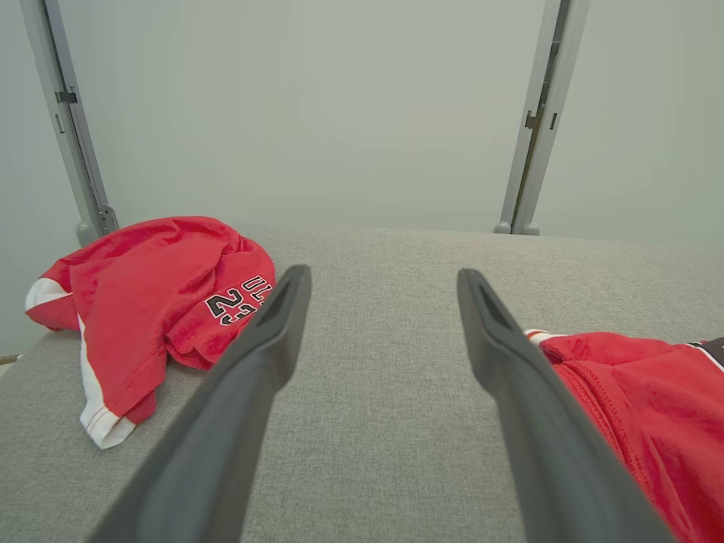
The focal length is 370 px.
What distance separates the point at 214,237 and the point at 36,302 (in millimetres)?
161

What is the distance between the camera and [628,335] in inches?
12.61

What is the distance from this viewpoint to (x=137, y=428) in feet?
0.789

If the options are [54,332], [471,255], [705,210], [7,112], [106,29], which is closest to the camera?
[54,332]

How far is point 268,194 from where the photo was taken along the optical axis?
34.64 inches

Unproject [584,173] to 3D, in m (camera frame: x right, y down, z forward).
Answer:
(0.519, -0.227, 0.827)

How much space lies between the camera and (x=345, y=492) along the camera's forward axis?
213mm

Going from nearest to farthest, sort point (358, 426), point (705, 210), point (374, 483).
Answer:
point (374, 483), point (358, 426), point (705, 210)

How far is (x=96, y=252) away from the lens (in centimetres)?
37.3

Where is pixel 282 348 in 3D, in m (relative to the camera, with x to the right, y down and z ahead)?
(-0.017, 0.017, 0.082)

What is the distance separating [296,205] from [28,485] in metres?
0.741

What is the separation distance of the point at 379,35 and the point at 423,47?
0.299 ft

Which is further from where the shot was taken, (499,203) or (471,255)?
(499,203)

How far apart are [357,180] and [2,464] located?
750 millimetres

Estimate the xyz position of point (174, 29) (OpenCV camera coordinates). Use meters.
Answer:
(-0.375, -0.485, 0.714)

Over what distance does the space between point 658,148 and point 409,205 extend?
0.573 metres

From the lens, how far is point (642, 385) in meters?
0.218

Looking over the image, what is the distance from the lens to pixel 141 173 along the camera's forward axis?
863mm

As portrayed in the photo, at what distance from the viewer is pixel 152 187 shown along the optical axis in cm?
87.9

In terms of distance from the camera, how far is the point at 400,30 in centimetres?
70.8

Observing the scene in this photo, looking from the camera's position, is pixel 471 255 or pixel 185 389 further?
pixel 471 255

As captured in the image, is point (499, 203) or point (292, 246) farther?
point (499, 203)

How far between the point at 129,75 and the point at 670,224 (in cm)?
129.0
